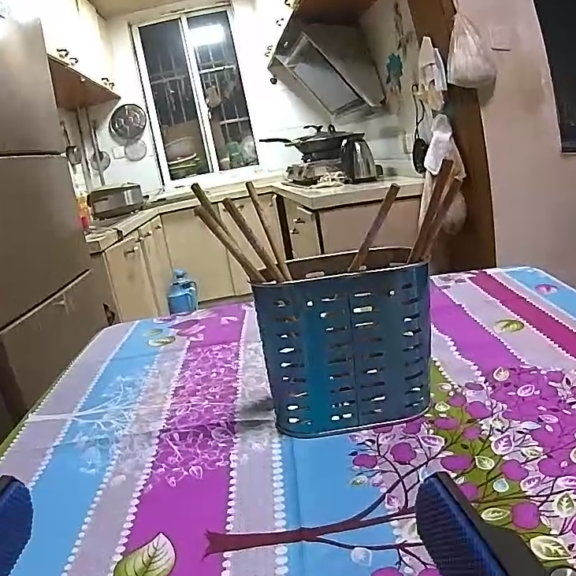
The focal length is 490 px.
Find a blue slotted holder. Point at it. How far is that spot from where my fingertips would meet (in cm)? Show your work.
Where the fingertips would meet: pixel (218, 463), depth: about 13.1 cm
Blue slotted holder: pixel (346, 342), depth: about 38.5 cm
Forward = object depth - fingertip depth = 38.5 - 13.1 = 25.4 cm
Right of the fingertips: about 10.3 cm
Down from the fingertips: about -3.0 cm
Total distance = sqrt(forward^2 + right^2 + down^2) = sqrt(25.4^2 + 10.3^2 + (-3.0)^2) = 27.6 cm
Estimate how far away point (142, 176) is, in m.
3.47
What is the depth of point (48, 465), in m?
0.46
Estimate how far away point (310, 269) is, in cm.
44.0
